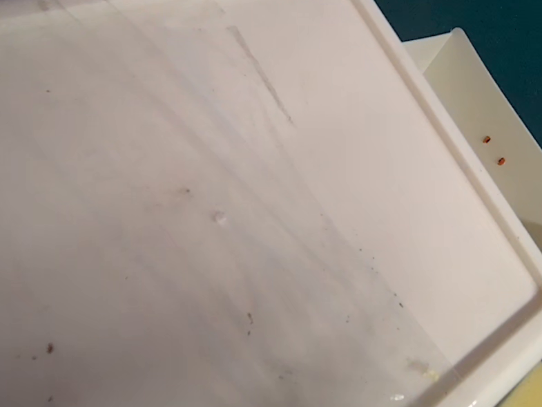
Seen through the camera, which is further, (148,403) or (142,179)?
(142,179)

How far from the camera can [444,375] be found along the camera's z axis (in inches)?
5.53

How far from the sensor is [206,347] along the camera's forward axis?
135 millimetres

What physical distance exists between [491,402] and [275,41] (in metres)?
0.14

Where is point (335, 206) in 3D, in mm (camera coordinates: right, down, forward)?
(23, 1, 156)

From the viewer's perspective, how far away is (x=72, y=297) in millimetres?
136

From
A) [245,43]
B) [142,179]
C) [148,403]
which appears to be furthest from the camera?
[245,43]

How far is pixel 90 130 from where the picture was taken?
15.2 centimetres

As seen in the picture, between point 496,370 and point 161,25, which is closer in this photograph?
point 496,370

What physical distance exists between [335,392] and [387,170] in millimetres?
72

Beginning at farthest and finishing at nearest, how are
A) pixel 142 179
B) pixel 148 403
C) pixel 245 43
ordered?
1. pixel 245 43
2. pixel 142 179
3. pixel 148 403

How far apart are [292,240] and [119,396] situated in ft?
0.19

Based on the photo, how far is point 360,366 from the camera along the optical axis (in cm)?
13.9

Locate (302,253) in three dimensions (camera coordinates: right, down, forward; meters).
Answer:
(0.011, 0.015, 0.149)

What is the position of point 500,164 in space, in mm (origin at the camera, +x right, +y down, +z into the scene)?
(182, -28, 337)

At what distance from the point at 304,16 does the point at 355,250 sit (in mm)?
90

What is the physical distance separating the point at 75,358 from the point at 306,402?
59 millimetres

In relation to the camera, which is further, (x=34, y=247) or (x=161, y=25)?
(x=161, y=25)

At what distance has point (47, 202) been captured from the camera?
14.3 centimetres

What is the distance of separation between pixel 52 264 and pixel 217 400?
54mm

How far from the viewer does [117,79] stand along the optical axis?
0.16 m

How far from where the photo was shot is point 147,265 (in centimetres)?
14.1

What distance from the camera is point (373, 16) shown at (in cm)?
18.6
